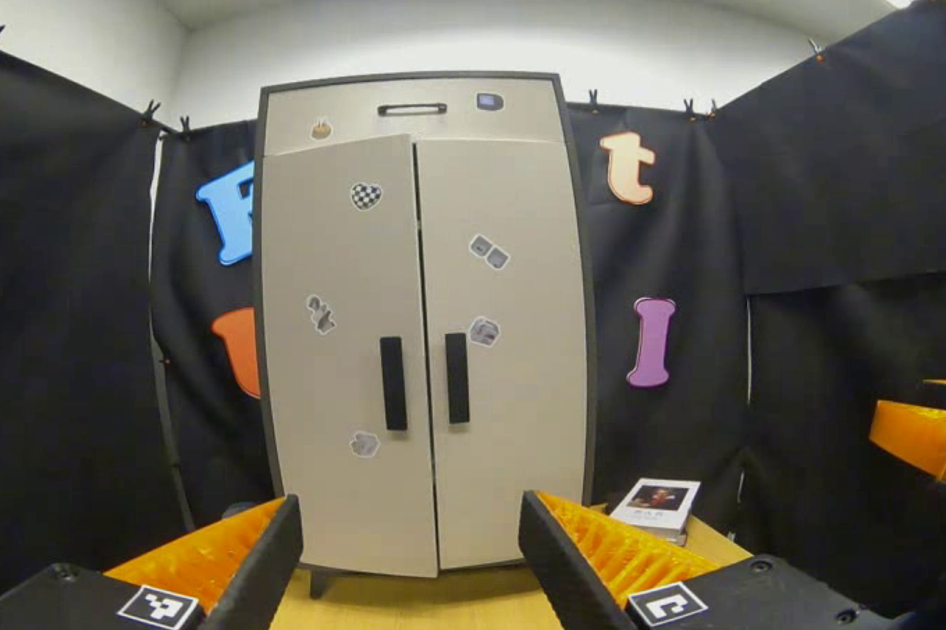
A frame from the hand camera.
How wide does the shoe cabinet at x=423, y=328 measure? 48.8 centimetres wide.
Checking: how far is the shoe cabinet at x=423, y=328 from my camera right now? About 57.8 centimetres.
